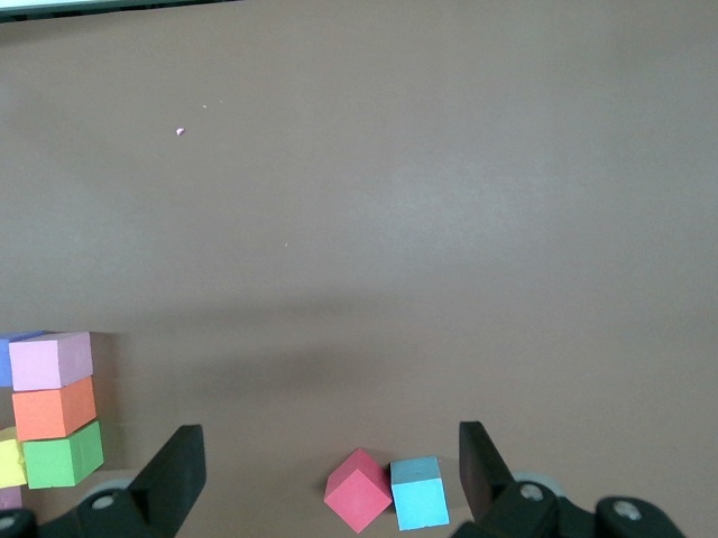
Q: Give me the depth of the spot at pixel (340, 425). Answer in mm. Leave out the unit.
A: 573
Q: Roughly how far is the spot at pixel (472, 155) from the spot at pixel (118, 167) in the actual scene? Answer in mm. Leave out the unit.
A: 461
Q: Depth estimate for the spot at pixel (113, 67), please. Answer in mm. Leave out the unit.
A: 559
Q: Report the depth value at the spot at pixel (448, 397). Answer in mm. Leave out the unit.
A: 566
